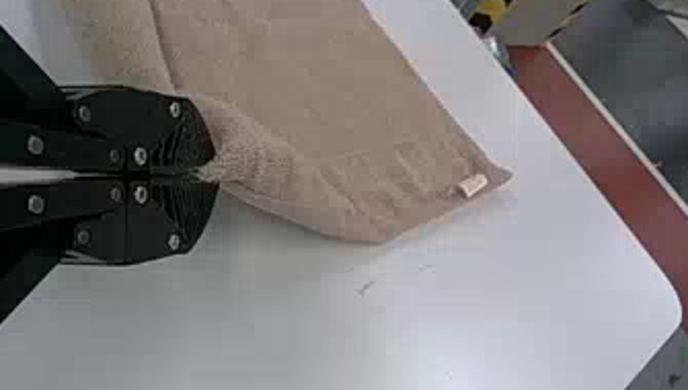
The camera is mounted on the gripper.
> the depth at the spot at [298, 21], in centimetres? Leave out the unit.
37.4
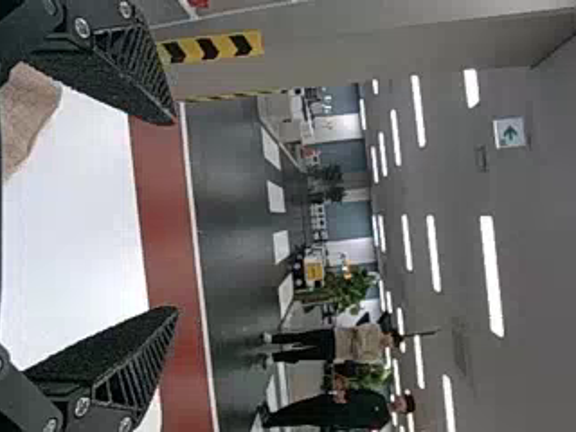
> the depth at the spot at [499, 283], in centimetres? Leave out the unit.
375.9
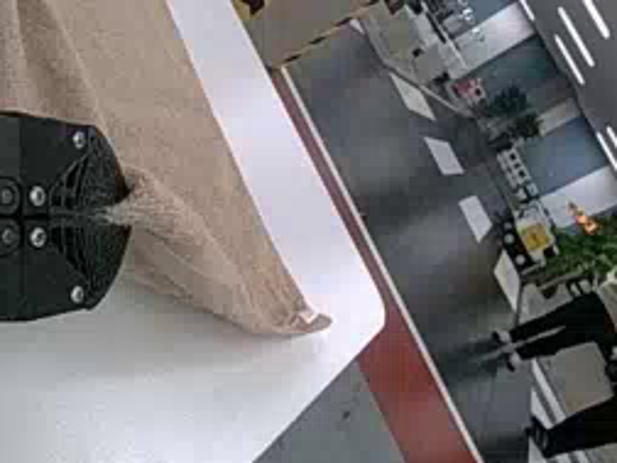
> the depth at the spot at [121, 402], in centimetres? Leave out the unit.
27.2
